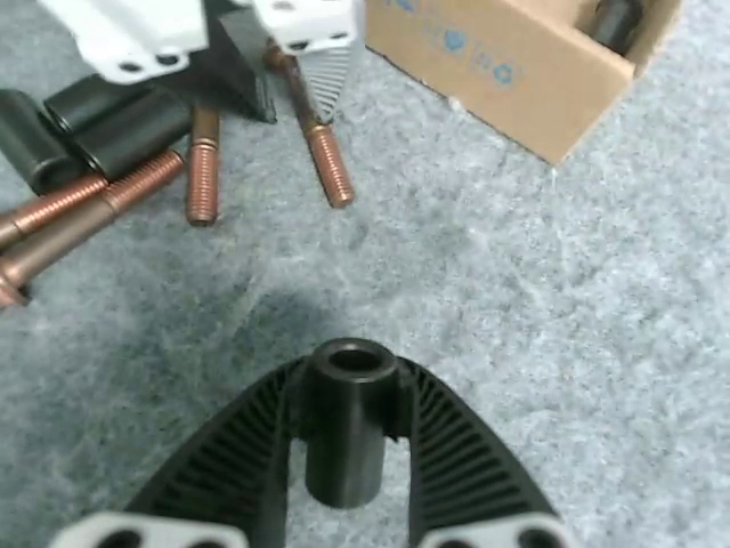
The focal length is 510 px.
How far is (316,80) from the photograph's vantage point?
16.2 cm

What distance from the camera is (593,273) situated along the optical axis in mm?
193

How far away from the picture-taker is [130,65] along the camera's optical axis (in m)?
0.127

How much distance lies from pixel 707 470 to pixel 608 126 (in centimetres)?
14.2

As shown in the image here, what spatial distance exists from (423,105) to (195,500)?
0.176 m

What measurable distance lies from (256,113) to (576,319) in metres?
0.134

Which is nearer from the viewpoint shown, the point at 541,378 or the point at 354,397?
the point at 354,397

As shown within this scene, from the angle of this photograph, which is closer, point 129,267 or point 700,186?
point 129,267

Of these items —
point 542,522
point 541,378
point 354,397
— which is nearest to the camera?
point 542,522

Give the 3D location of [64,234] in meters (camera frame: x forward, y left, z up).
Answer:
(0.158, 0.096, 0.012)

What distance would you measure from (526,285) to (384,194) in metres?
0.061

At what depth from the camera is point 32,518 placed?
133 millimetres

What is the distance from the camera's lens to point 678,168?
0.223 m

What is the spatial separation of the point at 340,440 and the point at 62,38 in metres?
0.187

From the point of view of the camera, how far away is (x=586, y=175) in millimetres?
212

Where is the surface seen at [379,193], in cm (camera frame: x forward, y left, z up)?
(19.1, 0.0, 3.0)

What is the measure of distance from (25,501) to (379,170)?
149 mm

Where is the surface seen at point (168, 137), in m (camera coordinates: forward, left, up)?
(0.177, 0.072, 0.047)

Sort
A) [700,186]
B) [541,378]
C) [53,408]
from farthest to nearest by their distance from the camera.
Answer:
[700,186], [541,378], [53,408]

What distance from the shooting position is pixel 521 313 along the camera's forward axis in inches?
7.10

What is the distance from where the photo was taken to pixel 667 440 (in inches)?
6.72

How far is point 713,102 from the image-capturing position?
0.803ft

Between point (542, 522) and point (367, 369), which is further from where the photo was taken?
point (367, 369)
